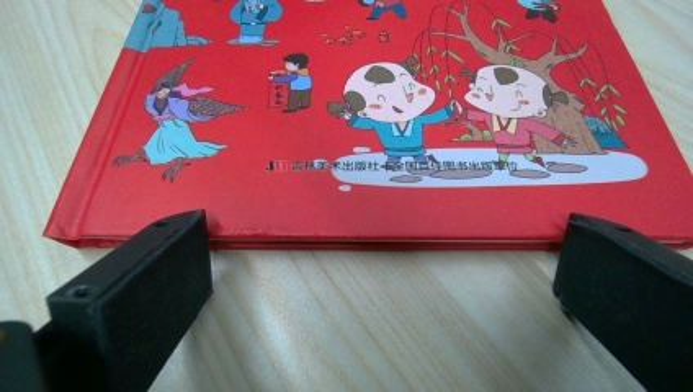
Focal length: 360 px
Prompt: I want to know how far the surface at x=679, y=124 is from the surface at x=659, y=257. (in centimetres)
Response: 9

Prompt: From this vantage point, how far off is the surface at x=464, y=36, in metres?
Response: 0.12

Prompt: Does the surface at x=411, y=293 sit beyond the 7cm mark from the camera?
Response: Yes.

